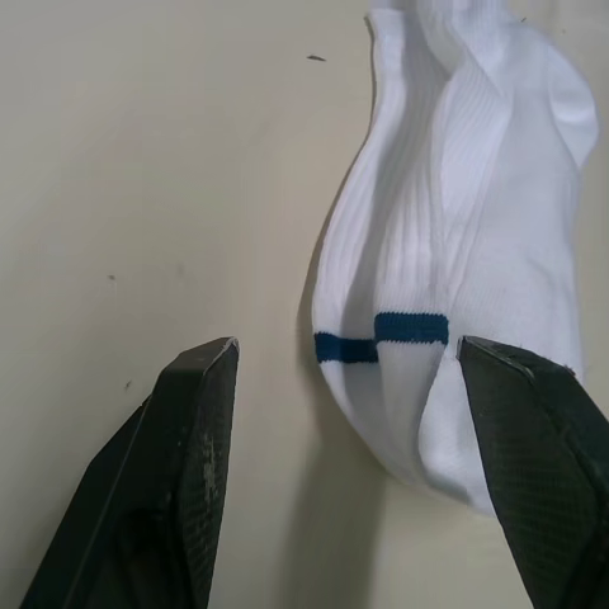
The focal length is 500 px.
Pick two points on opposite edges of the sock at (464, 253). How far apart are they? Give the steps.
True size ≈ 7.6 cm
Endpoints: (324, 244), (572, 261)
Size in the image = √((572 - 324)² + (261 - 244)²) = 249 px
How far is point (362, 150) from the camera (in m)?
0.179
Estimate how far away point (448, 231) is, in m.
0.138
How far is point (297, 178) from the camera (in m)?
0.165
